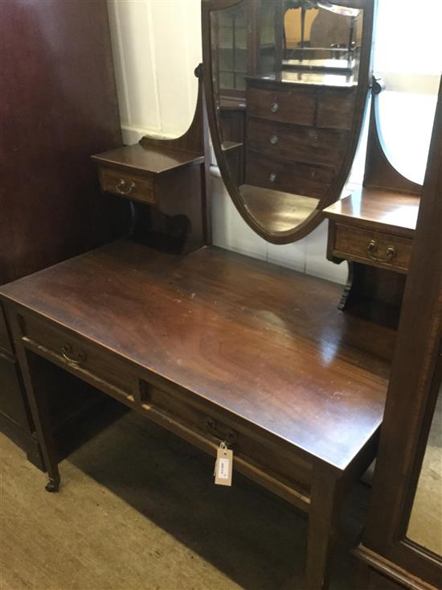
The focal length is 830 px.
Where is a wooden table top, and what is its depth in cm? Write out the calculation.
Pixel: (147, 158)
Edge pixels: (92, 157), (203, 158)
Apparent size = sqrt((203 - 92)^2 + (158 - 157)^2) = 111 px
True size: about 29.3 cm
Distance = focal length * true size / apparent size = 830 * 29.3 / 111 = 219.1 cm
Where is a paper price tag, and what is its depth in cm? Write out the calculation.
Pixel: (223, 465)
Edge pixels: (223, 484), (224, 443)
Apparent size = sqrt((224 - 223)^2 + (484 - 443)^2) = 41 px
True size: about 8.6 cm
Distance = focal length * true size / apparent size = 830 * 8.6 / 41 = 174.1 cm
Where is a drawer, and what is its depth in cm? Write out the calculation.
Pixel: (221, 430)
Edge pixels: (141, 393), (309, 480)
Apparent size = sqrt((309 - 141)^2 + (480 - 393)^2) = 189 px
True size: about 39.0 cm
Distance = focal length * true size / apparent size = 830 * 39.0 / 189 = 171.3 cm
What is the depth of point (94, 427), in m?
2.56
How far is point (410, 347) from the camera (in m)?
1.48
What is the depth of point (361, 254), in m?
1.78
